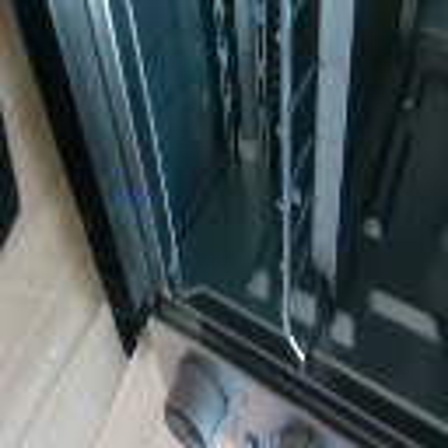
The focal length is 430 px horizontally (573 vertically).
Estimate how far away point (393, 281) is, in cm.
22.6
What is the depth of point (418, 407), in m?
0.192
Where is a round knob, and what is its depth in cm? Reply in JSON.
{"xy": [194, 407], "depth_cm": 23.3}
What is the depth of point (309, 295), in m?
0.225
